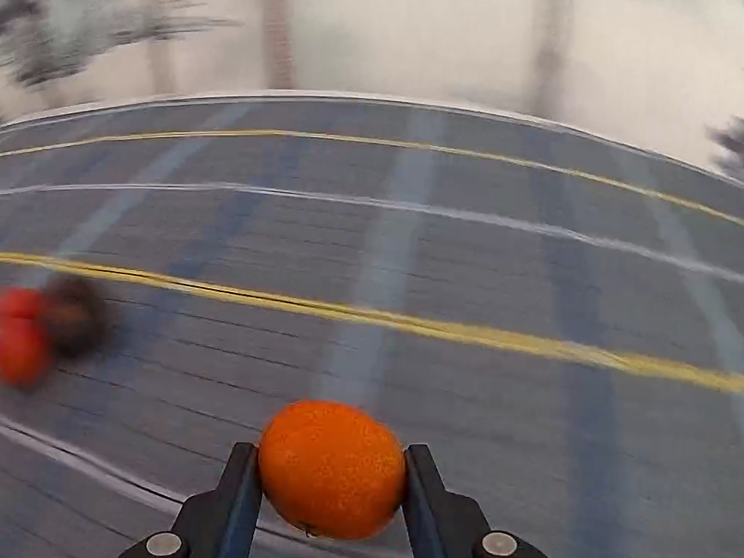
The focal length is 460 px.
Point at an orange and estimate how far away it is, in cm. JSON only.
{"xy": [332, 466], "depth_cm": 9.6}
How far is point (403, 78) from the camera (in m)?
0.732
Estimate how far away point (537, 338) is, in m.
0.201
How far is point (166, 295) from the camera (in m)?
0.231
